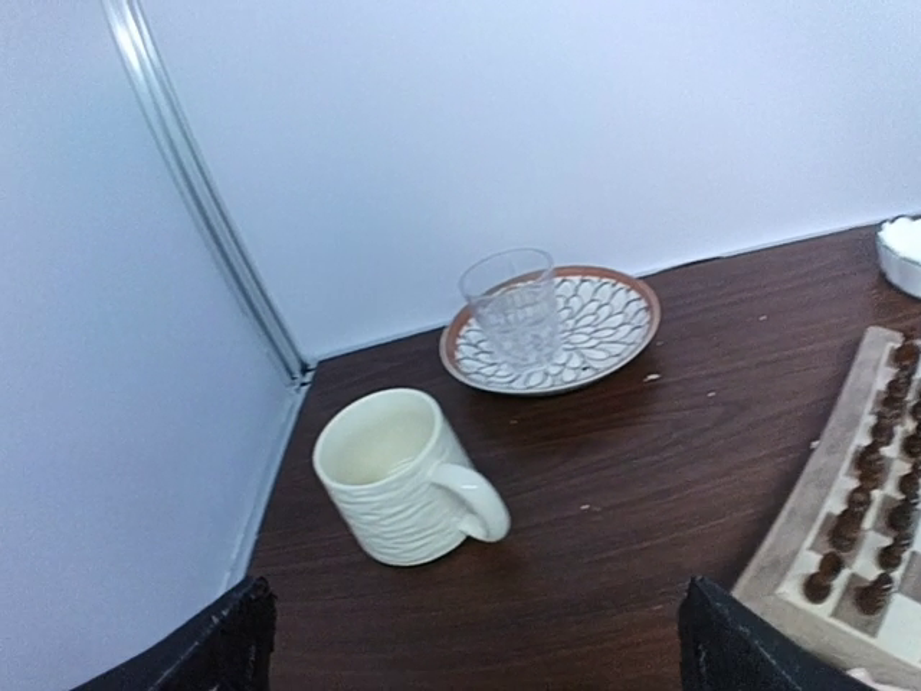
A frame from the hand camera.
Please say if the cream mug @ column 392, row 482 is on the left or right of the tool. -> I'd say left.
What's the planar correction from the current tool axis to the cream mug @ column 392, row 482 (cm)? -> To center the cream mug @ column 392, row 482 on the tool axis, the gripper moves 5.1 cm to the left and 9.2 cm down.
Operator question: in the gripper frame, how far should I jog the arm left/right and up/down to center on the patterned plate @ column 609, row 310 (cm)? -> Shift 13.1 cm to the right and 6.4 cm down.
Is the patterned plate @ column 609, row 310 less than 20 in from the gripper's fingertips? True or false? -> true
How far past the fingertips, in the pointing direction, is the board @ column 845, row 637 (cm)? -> 3.2 cm ahead.
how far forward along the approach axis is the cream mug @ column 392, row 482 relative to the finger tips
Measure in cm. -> 15.7 cm more.
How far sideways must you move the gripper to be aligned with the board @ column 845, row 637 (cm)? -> Maybe 18.4 cm to the right.
